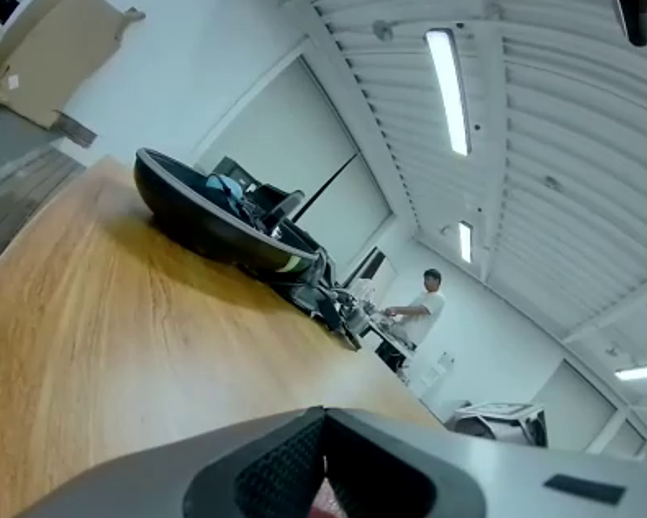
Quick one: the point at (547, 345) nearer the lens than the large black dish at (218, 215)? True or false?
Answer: False
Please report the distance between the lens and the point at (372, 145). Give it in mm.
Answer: 3838 mm or so.
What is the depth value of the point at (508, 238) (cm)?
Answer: That's 307.6 cm.
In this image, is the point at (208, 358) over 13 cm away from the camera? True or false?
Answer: True
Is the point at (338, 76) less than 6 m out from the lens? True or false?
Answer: True
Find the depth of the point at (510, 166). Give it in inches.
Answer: Maybe 86.7 in.
